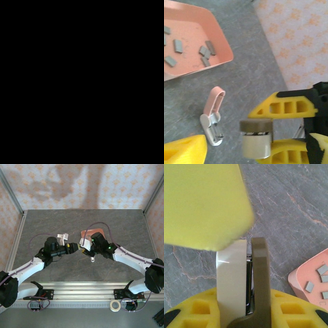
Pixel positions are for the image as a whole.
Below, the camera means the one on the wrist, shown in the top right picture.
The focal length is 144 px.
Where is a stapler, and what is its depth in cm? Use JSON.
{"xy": [212, 122], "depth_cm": 26.4}
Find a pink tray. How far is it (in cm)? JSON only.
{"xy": [221, 48], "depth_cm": 35.1}
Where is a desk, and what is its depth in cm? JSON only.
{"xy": [249, 80], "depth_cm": 44.8}
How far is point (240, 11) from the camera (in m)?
0.574
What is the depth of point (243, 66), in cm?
45.1
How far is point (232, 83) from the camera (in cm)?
37.8
